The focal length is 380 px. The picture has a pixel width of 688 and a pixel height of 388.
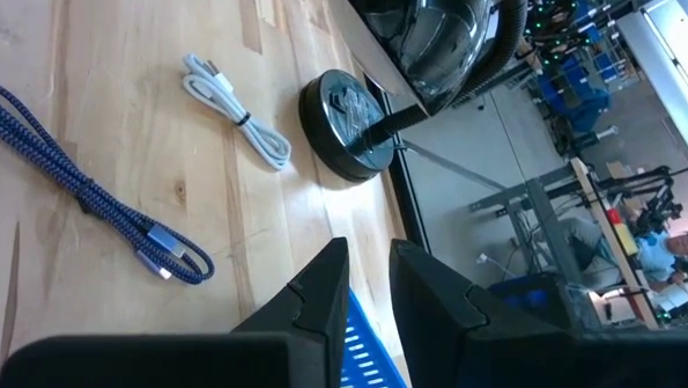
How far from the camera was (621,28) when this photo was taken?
4.536m

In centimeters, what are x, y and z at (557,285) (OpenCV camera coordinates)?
(125.1, 53.4, 220.2)

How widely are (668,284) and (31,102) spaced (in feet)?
10.036

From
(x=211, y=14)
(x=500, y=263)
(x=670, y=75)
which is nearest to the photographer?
(x=211, y=14)

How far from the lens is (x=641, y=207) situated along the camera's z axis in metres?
2.784

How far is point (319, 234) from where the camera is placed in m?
0.340

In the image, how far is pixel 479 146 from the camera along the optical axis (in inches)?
145.28

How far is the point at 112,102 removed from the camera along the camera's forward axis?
0.241 meters

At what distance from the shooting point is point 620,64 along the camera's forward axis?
178.29 inches

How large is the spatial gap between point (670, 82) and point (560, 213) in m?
2.836

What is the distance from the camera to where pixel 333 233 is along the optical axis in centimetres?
35.6

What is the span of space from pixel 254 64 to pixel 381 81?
0.164m

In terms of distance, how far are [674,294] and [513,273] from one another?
927 mm

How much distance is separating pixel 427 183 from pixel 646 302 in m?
1.439

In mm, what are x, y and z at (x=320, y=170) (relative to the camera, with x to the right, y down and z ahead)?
(-23, -23, 378)

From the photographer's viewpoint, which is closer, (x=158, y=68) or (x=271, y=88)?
(x=158, y=68)

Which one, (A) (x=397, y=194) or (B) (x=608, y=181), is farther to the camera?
(B) (x=608, y=181)

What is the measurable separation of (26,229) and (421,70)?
0.237 metres

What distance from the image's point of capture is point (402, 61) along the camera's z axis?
23.8 cm

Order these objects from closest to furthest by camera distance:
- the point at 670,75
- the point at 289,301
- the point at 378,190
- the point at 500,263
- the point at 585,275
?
1. the point at 289,301
2. the point at 378,190
3. the point at 585,275
4. the point at 500,263
5. the point at 670,75

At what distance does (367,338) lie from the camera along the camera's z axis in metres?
0.257

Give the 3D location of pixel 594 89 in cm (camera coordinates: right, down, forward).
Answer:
(312.8, -129.7, 468.0)
